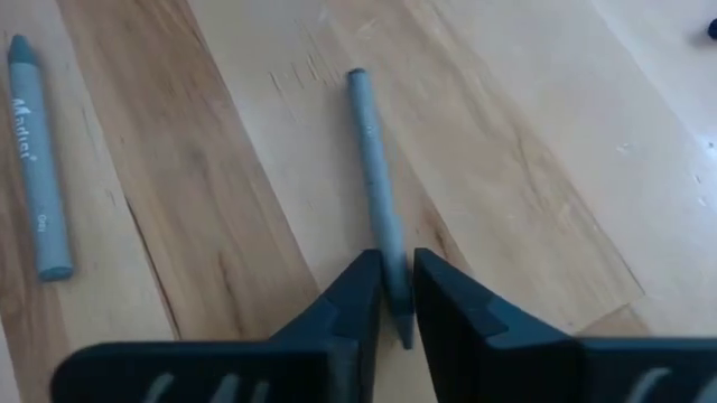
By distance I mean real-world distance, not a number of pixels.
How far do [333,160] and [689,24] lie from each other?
129mm

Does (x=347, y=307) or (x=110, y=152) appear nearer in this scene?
(x=347, y=307)

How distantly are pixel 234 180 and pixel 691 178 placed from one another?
13.9 cm

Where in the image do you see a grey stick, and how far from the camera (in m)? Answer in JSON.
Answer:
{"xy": [373, 168], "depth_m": 0.102}

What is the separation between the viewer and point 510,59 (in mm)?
118

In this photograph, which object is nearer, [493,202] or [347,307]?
[347,307]

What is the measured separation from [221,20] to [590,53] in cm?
12.3

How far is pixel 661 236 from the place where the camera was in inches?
4.18

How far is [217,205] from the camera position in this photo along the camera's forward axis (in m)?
0.107

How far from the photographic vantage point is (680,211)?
0.354 feet

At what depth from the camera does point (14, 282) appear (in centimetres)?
10.1

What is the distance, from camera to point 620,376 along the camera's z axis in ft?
0.115

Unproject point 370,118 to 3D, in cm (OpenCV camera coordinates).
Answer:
(0.1, -2.5, 10.7)

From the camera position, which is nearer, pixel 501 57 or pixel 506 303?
pixel 506 303

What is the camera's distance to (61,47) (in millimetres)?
117

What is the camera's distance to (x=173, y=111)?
0.113m

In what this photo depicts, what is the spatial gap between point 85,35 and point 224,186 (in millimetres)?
72

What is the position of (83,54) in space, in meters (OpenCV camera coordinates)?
(-0.092, -0.048, 0.117)
